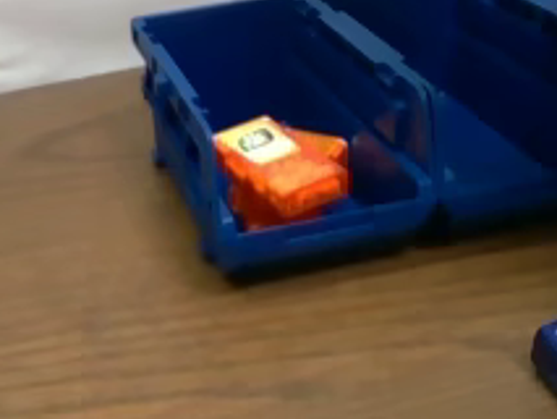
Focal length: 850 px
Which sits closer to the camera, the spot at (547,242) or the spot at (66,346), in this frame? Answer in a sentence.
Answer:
The spot at (66,346) is the nearer one.
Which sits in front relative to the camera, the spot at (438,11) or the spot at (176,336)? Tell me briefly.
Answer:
Should be the spot at (176,336).
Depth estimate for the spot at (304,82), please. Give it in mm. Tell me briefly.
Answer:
Maybe 496mm.
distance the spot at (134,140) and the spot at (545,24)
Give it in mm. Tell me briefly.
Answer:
Close to 231mm.
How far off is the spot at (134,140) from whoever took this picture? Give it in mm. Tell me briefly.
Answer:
Approximately 529mm.
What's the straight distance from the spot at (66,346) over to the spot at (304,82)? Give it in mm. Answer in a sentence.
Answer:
The distance is about 213mm.
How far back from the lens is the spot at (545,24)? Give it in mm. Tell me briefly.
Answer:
Roughly 466mm from the viewpoint.
